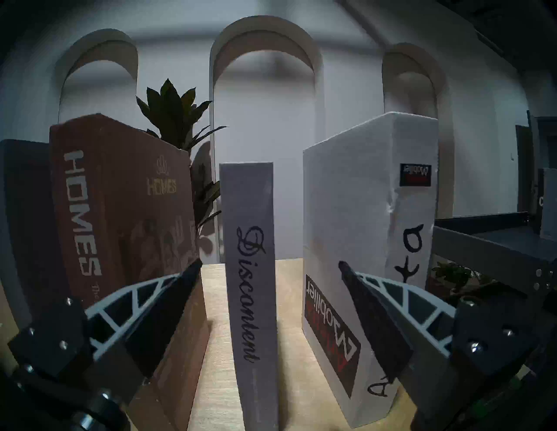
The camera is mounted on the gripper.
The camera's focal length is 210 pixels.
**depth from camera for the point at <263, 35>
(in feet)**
Roughly 4.9 ft

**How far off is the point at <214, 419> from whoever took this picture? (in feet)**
Roughly 0.6 ft

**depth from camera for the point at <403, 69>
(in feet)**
Roughly 5.6 ft

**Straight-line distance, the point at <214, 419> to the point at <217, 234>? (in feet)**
Roughly 4.5 ft

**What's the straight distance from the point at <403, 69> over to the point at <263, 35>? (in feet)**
Roughly 4.3 ft

